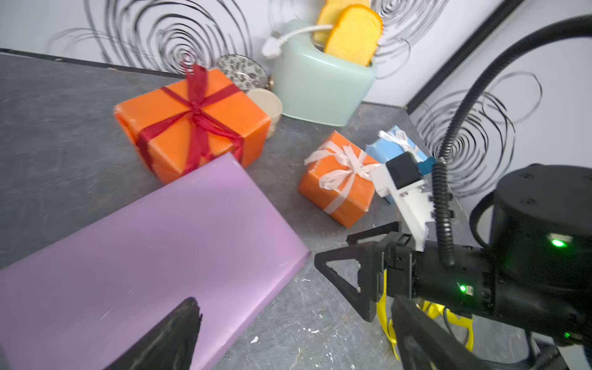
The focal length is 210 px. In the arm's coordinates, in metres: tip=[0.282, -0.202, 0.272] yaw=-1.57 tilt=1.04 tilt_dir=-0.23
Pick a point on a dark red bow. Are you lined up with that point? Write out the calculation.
Dark red bow: pixel (195, 120)
Spot straight below the gripper: (242, 310)
Error right in the image ≈ -0.097 m
Error up in the image ≈ 0.231 m
Image right, in the arm's axes = (cos(yaw), sin(yaw)) = (cos(-1.57), sin(-1.57)) = (0.001, -1.000)
Image up, in the arm's axes = (-sin(yaw), cos(yaw)) = (1.000, 0.001)
Move = error right · image right + error up · image up = -0.097 · (0.001, -1.000) + 0.231 · (1.000, 0.001) = (0.231, 0.097) m
New position = tip + move = (0.282, -0.202) + (0.231, 0.097) = (0.513, -0.105) m
Length of the move = √(0.231² + 0.097²) = 0.251 m
Lined up (within 0.02 m)? 0.251 ≥ 0.02, so no
